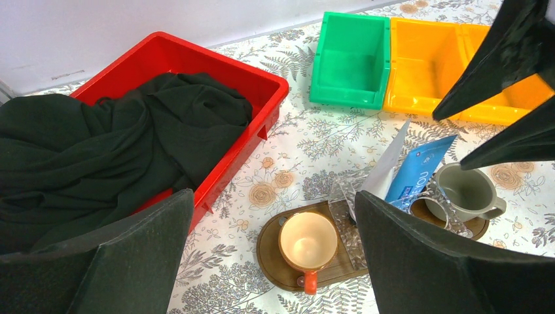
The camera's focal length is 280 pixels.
Input: Measured only along the gripper's pointing direction, how far away from the fingertips is the blue toothpaste tube? Reply in plain English.
Output: Still 83 millimetres.
Input: In gripper-forward terms, how far away is the orange cup from the tips? Reply in plain English.
Output: About 52 millimetres along the axis.
Input: Estimate the left/right move needed to align the gripper with the blue toothpaste tube. Reply in plain English.
Output: It's 134 millimetres right.
